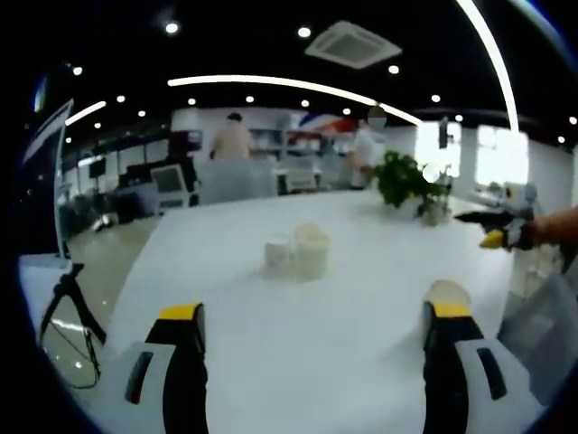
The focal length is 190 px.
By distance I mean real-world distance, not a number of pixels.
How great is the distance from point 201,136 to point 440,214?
3.16 metres

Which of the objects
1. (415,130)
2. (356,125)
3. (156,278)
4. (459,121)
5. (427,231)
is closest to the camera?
(156,278)

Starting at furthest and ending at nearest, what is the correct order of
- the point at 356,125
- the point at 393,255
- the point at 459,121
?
the point at 356,125 → the point at 459,121 → the point at 393,255

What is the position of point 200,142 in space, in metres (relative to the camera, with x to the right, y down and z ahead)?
(-1.701, -1.248, 2.480)

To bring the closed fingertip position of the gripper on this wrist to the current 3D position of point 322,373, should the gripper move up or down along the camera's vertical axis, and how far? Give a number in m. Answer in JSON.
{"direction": "down", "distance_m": 0.147}

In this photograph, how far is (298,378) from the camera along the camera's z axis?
0.19 metres

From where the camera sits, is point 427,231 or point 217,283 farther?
point 427,231

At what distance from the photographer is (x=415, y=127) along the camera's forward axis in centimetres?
523.3

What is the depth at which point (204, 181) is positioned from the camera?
97.8 cm

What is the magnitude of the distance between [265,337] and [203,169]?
1019 mm

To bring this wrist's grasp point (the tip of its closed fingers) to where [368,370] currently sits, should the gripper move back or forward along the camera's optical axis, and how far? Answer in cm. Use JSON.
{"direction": "forward", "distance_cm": 6.9}

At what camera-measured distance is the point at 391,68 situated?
2.03 m

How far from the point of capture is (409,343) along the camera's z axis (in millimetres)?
228

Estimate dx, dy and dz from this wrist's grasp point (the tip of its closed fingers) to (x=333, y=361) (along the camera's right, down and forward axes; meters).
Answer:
(0.037, 0.140, 0.089)

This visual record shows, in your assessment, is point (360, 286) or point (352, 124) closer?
point (360, 286)

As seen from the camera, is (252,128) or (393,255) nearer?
(393,255)

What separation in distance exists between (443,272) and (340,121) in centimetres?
646.7

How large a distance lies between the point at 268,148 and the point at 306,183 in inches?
99.05

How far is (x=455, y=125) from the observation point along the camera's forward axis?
3.89m

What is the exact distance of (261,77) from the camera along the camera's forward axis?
8.994 feet

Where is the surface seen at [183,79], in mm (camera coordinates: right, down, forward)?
(-2098, -2399, 2023)

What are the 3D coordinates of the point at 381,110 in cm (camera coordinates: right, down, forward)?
(70.7, -108.2, 155.1)

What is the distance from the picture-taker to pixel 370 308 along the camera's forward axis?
0.31m

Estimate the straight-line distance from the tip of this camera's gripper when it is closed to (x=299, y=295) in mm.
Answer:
247

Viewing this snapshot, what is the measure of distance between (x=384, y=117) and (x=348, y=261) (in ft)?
5.44

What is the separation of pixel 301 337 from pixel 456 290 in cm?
24.6

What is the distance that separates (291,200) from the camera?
43.50 inches
